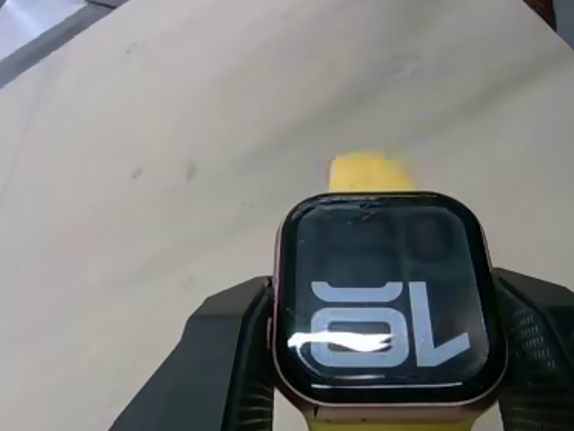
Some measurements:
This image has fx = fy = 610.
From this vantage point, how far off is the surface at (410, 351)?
7.9 centimetres.
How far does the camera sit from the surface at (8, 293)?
39.0 centimetres.
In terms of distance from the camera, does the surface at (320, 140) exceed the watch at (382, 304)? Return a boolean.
True
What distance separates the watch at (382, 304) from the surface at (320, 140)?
23.6 centimetres.
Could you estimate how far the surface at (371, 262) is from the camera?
9.1 centimetres.
